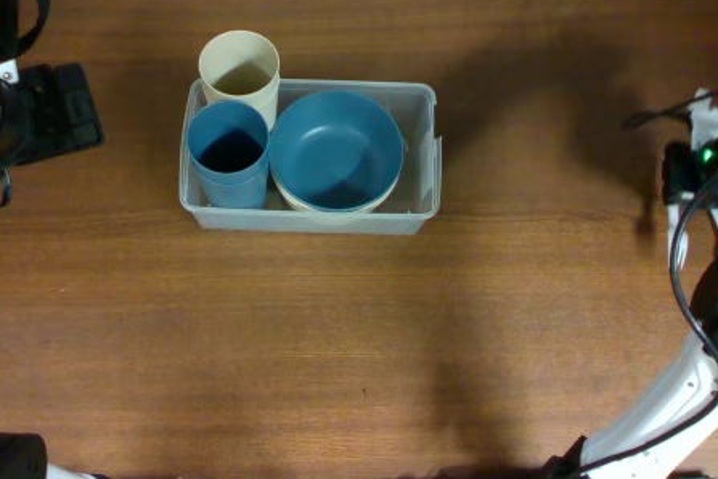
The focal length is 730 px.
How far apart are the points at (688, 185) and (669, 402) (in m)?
0.328
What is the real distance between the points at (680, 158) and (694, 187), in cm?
3.7
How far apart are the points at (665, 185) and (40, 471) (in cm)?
72.4
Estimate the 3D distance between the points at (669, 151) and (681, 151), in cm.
1.4
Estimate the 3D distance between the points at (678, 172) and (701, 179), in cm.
2.5
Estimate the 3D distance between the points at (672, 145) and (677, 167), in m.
0.028
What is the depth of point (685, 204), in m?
0.860
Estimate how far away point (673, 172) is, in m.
0.843
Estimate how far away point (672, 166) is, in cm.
84.6
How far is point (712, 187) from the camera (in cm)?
82.1
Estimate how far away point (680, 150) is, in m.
0.854
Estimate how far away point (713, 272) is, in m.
0.582
